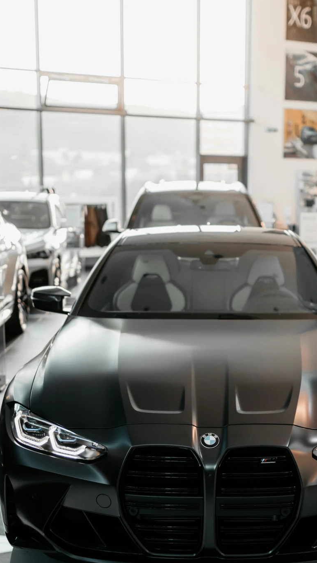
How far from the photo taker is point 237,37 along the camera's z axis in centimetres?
1880

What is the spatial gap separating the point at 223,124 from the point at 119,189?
3.21m

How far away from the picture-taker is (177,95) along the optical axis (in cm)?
1846

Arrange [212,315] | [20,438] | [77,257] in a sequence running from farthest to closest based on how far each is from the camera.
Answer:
[77,257] → [212,315] → [20,438]

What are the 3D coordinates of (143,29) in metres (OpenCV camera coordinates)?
(-0.35, -6.01, 17.95)

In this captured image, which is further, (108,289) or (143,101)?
(143,101)

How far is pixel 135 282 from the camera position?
3.62 metres

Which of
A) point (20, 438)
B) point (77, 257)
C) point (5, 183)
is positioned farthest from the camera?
point (5, 183)

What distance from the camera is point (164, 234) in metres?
3.83

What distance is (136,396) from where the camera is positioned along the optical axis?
97.5 inches

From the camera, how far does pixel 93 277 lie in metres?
3.55

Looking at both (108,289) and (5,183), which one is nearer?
(108,289)

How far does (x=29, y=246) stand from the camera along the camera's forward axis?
28.8 feet

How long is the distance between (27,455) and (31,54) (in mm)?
15979

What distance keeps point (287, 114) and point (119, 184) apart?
4.76 m

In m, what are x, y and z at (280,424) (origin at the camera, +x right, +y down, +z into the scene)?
(0.39, 0.46, 2.31)

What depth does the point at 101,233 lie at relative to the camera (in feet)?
47.0

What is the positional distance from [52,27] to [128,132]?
114 inches

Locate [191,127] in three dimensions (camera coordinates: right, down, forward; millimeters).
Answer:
(838, -3864, 18697)

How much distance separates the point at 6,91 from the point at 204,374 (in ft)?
51.1

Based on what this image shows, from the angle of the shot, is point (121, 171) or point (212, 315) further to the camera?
point (121, 171)

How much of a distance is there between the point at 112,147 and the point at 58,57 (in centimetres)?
234

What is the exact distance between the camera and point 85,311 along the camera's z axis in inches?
133
